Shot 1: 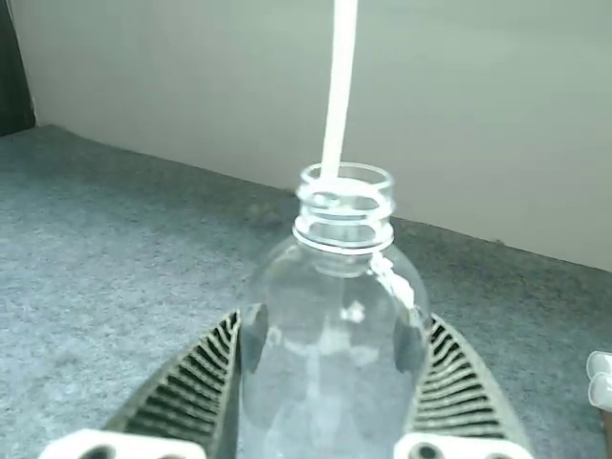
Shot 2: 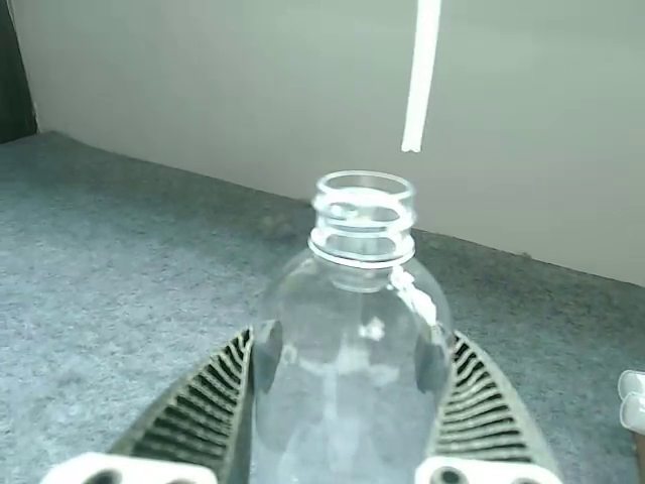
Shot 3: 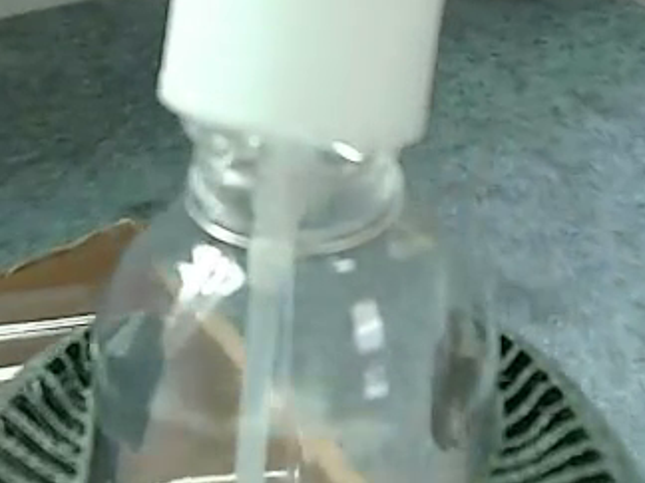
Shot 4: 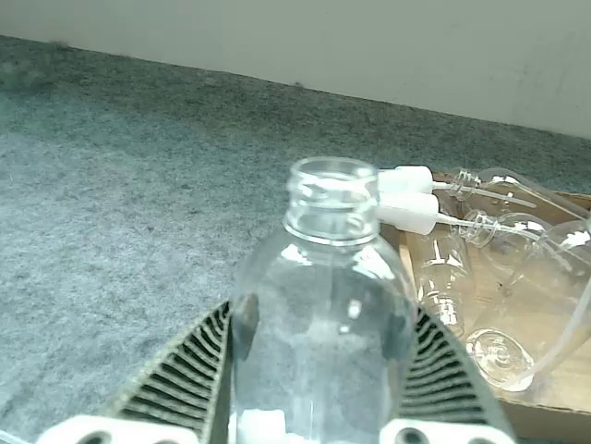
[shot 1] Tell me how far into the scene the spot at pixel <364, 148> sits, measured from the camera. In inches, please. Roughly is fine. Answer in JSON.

{"estimate_in": 19}

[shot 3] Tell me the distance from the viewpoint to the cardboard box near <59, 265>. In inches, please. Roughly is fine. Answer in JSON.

{"estimate_in": 8}

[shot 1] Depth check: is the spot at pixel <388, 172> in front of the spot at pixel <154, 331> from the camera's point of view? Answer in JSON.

{"estimate": false}

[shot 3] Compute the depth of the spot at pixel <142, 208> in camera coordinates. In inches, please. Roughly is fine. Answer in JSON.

{"estimate_in": 11}

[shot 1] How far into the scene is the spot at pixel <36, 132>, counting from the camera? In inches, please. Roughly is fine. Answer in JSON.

{"estimate_in": 26}

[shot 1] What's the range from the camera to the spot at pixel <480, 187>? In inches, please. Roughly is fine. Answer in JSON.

{"estimate_in": 18}

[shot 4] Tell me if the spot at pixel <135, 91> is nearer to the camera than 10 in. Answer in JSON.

{"estimate": false}

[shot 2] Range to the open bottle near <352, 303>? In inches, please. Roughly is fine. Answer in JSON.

{"estimate_in": 4}

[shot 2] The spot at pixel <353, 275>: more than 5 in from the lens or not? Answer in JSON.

{"estimate": false}

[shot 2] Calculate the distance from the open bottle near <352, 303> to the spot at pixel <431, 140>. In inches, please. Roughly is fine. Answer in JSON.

{"estimate_in": 15}

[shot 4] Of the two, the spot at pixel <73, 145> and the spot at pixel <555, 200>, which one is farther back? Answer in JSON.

{"estimate": "spot at pixel <73, 145>"}

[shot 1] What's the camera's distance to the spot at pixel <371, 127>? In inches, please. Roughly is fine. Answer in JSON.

{"estimate_in": 18}

